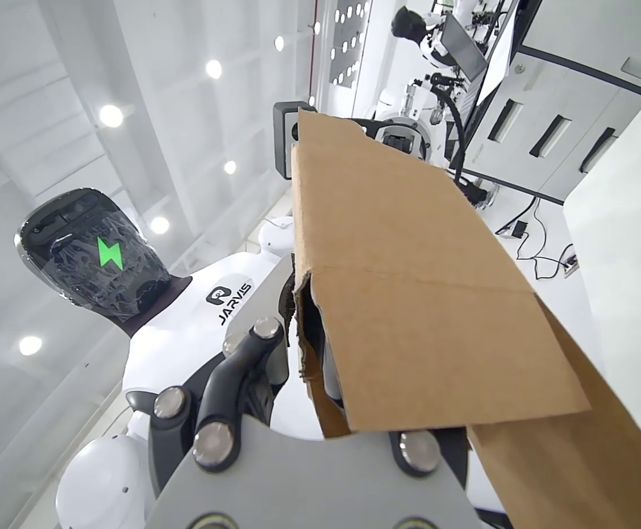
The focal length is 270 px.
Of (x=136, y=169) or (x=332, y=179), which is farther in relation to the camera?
(x=136, y=169)

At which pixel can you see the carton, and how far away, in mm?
[402,289], 85 mm

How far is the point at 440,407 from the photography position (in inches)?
2.51

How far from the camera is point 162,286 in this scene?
476 millimetres

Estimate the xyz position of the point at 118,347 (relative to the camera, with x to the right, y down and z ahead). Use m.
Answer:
(-2.826, 1.160, 3.708)

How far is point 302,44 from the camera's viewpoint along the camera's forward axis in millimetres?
5381

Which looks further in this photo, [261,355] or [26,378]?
[26,378]

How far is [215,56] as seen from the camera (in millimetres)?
4059

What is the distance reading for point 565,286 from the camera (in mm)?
1420

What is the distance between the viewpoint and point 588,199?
1.603ft

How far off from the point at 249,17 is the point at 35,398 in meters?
6.185

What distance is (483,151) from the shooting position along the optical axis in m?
0.824

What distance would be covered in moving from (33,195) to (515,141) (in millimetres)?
3865

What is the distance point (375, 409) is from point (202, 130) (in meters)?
5.122

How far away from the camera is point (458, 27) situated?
78.7cm

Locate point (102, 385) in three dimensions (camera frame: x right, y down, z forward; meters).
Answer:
(-3.017, 1.669, 3.625)

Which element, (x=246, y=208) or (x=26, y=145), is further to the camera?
(x=246, y=208)

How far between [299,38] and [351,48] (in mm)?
1122
